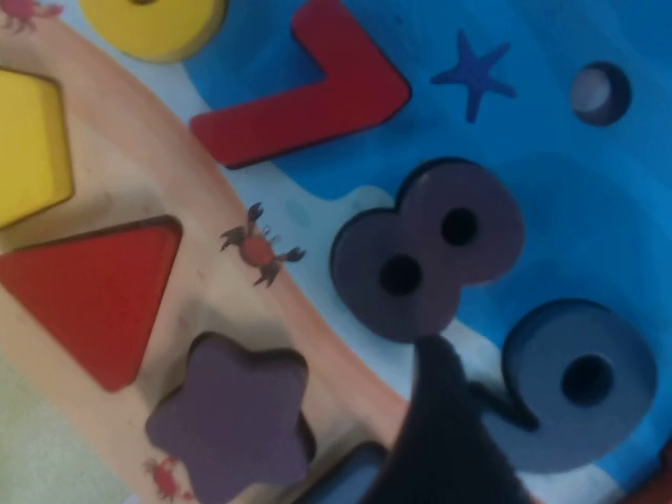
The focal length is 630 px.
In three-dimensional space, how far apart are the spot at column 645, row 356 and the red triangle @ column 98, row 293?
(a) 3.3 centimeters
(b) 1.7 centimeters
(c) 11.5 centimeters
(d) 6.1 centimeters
c

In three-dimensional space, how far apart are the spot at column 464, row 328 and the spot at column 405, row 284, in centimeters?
1.7 centimeters.

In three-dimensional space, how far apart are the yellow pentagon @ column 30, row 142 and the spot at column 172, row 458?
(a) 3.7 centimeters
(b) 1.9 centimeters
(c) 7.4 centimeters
c

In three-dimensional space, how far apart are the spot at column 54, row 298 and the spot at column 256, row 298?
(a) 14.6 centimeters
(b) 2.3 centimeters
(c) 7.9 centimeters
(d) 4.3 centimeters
d

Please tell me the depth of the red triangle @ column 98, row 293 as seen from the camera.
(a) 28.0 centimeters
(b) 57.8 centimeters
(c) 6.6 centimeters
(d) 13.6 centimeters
d

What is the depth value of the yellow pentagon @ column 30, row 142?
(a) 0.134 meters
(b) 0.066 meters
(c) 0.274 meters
a

